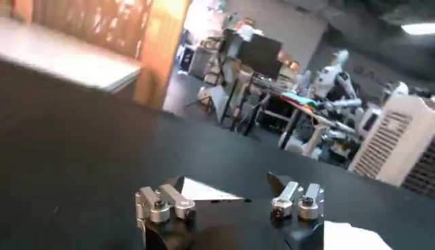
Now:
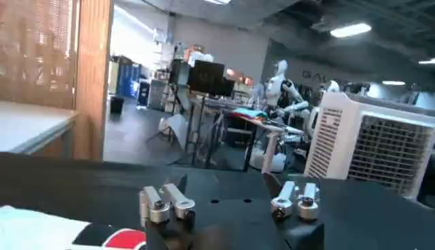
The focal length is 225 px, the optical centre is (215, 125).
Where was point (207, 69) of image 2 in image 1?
[263, 45]
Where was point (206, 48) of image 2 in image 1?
[257, 23]
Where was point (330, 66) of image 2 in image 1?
[387, 66]
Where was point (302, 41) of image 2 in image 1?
[365, 33]
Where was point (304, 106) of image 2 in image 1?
[356, 103]
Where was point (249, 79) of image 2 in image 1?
[296, 64]
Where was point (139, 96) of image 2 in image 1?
[182, 61]
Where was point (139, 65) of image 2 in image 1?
[186, 30]
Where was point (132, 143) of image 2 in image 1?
[171, 106]
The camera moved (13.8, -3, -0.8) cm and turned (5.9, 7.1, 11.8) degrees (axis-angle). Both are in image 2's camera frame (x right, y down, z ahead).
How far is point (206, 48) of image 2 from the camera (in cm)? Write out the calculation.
Match in image 1: (257, 23)
Lens distortion: small
Corrected for the turn = (257, 23) rotated by (-5.9, -7.1, -11.8) degrees = (209, 47)
Parallax in x = 209 - 206 = 3 px, too small to triangulate
Depth ≈ 705.3 cm
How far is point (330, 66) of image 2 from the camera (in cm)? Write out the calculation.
Match in image 1: (387, 66)
Lens distortion: small
Corrected for the turn = (387, 66) rotated by (-5.9, -7.1, -11.8) degrees = (331, 66)
Parallax in x = 331 - 330 = 1 px, too small to triangulate
Depth ≈ 731.3 cm
